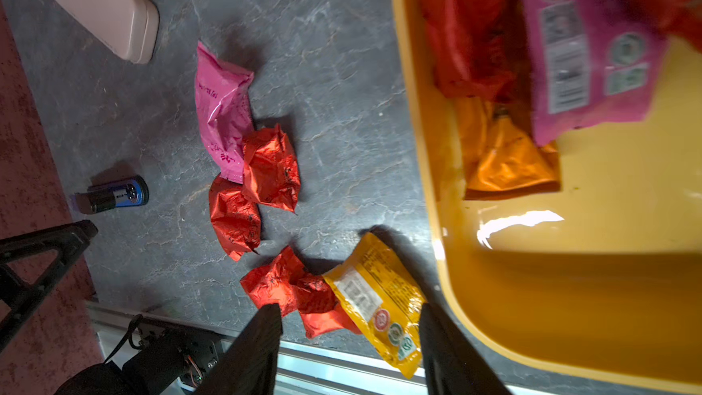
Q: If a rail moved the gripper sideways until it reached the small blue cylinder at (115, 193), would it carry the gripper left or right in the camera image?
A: left
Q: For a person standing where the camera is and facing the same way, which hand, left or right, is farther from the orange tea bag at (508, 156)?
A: left
